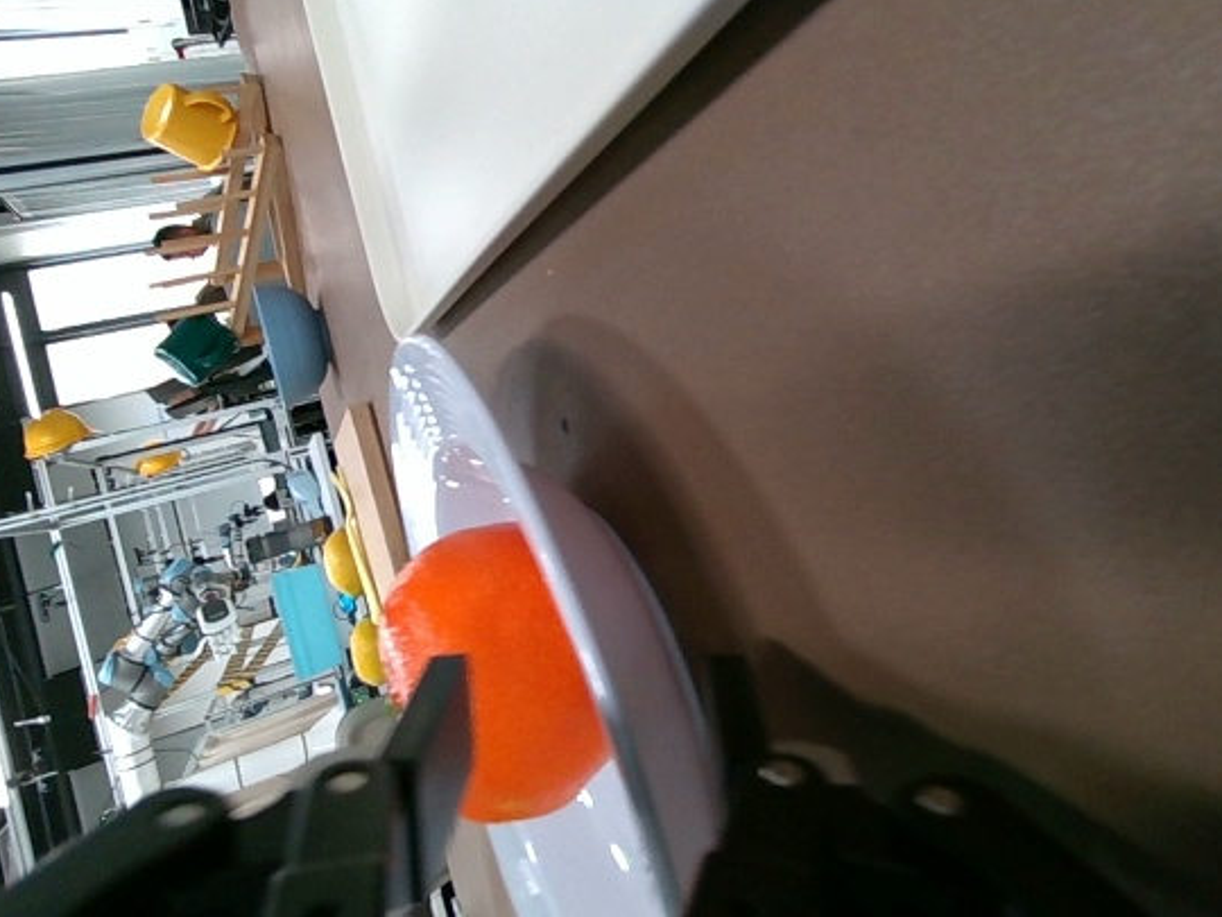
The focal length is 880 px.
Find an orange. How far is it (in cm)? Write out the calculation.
Location: (474, 598)
Opposite edges: (428, 549), (545, 812)
Span in the image = sqrt((545 - 428)**2 + (812 - 549)**2) = 288 px
Real span ~ 6.6 cm
Distance from the camera = focal length * real span / span in the image = 880 * 6.6 / 288 = 20.2 cm
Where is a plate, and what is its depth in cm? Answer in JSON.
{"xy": [589, 850], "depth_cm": 26.2}
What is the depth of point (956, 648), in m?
0.11
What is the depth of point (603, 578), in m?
0.16
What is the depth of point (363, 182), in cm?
39.1
